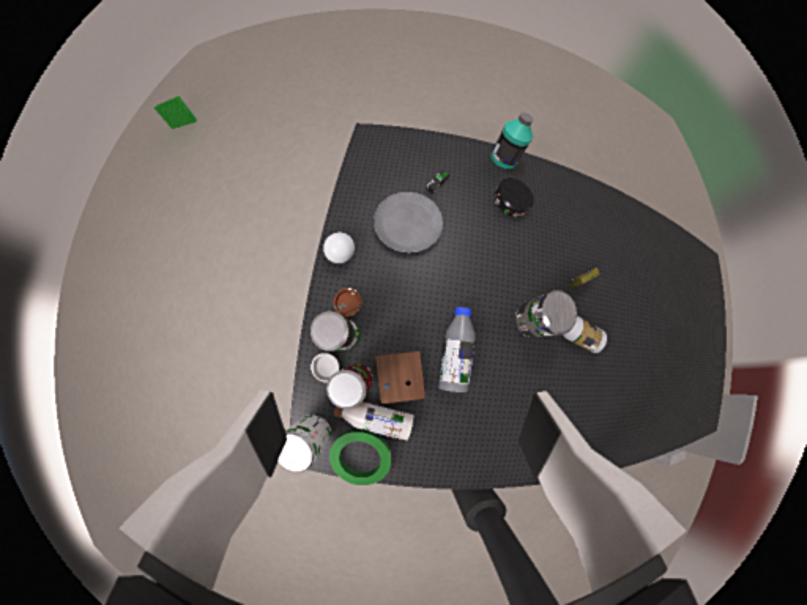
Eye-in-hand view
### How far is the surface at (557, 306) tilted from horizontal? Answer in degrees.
0 deg

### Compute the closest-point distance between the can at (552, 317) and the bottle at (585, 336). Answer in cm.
1.0 centimeters

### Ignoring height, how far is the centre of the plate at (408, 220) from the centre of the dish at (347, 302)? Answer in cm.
19.4 centimeters

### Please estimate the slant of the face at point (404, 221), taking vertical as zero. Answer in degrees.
90 deg

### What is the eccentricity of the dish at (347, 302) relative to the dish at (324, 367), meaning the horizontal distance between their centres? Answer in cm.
12.4 centimeters

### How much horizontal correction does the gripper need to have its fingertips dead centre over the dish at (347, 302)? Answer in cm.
13.6 centimeters

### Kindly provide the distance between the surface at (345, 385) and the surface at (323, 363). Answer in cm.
14.6 centimeters

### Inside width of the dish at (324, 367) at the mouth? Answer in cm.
4.6 centimeters

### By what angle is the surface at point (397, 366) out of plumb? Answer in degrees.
90 deg

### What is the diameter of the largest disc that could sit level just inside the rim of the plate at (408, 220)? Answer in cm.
13.1 centimeters

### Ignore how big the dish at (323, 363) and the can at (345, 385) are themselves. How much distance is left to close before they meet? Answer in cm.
0.9 centimeters

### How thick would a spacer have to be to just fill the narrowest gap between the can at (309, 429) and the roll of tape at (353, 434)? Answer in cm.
1.0 centimeters

